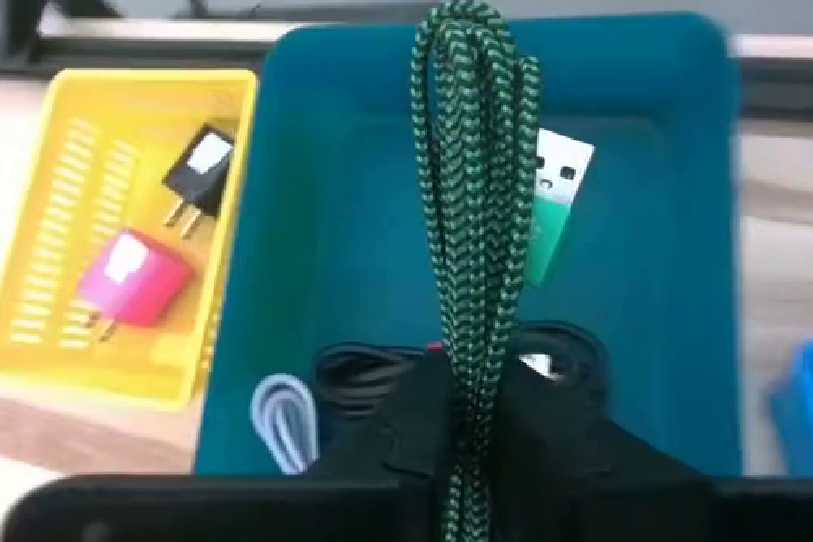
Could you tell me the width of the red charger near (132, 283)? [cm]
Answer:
4 cm
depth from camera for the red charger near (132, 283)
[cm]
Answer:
26 cm
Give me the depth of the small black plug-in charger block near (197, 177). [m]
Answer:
0.26 m
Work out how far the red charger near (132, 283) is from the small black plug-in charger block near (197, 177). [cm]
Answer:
6 cm
